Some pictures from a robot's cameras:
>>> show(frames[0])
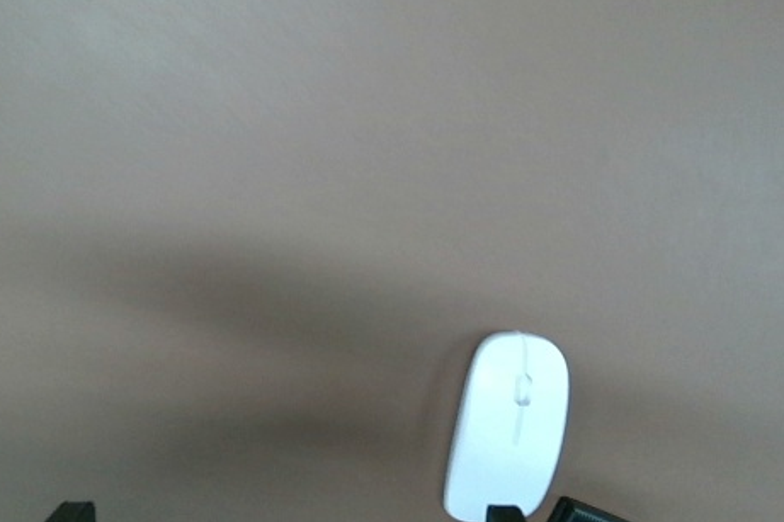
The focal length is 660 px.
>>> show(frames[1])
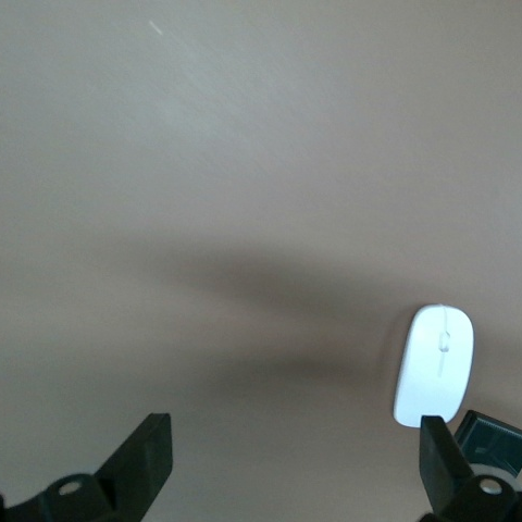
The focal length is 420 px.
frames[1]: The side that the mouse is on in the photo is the right.
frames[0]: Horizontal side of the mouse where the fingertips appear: left
